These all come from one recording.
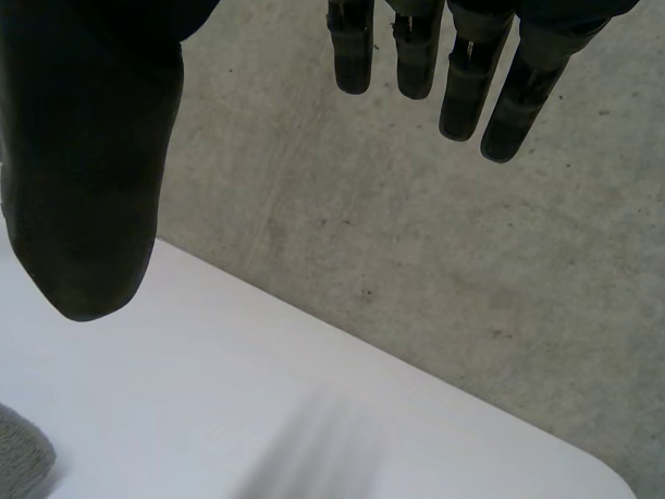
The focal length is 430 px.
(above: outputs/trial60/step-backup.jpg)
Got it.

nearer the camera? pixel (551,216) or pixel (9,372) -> Pixel (9,372)
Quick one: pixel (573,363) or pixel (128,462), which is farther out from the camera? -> Pixel (573,363)
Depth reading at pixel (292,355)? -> Approx. 60.0 cm
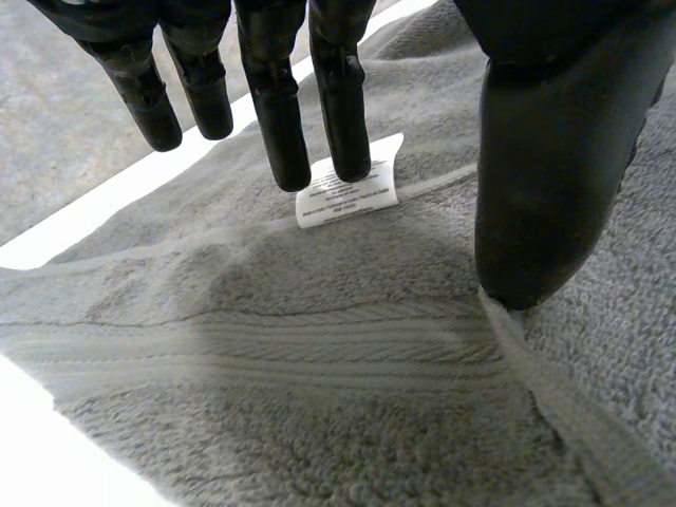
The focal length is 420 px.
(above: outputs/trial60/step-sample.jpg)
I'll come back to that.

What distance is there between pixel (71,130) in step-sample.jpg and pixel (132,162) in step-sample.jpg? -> Approx. 8.5 cm
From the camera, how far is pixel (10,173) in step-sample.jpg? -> Approx. 53.8 cm
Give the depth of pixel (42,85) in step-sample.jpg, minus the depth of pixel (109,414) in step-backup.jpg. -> 11.6 cm
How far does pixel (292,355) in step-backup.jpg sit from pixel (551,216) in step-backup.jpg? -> Approx. 41.2 cm
